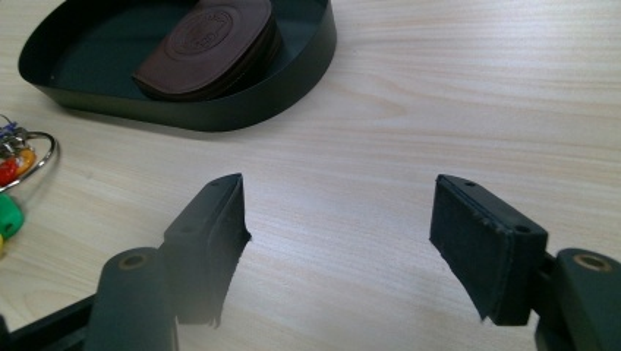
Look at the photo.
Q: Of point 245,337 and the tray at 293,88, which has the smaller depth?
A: point 245,337
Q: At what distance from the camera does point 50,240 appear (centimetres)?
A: about 20.7 cm
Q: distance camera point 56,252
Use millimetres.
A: about 201 mm
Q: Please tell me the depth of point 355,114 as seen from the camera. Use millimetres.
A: about 197 mm
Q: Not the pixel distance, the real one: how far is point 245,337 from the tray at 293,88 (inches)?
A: about 5.7 in
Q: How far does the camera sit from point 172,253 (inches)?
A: about 2.6 in
